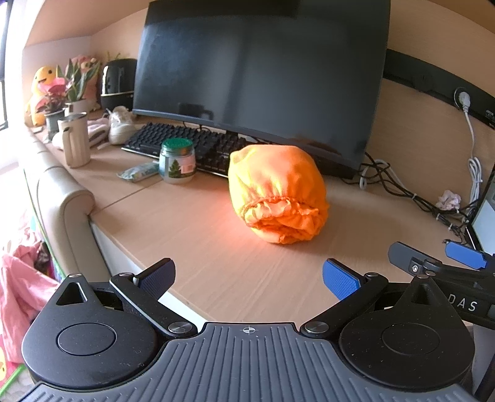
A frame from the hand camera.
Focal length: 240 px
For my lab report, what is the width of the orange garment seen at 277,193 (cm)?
15.6 cm

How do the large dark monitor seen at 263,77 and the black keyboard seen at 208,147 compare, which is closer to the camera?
the large dark monitor

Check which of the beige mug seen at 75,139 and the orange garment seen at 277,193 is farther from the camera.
the beige mug

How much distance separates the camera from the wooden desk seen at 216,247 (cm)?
34.2 cm

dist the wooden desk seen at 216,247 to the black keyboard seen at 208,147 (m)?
0.299 m

